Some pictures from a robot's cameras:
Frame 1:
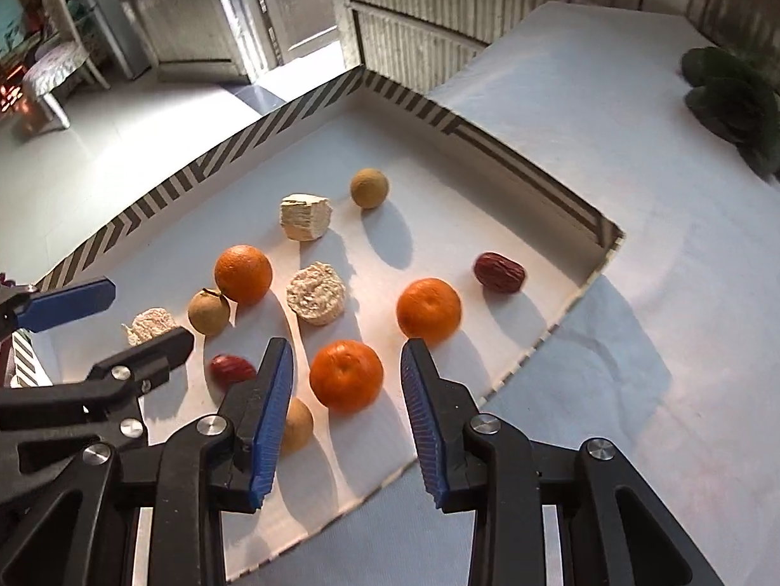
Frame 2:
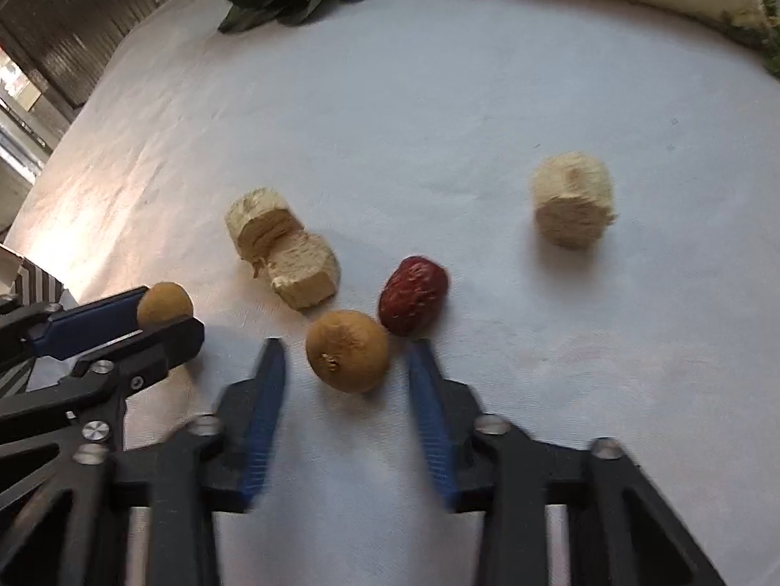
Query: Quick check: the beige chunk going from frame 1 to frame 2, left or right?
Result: right
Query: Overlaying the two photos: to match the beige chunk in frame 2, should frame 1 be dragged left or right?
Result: right
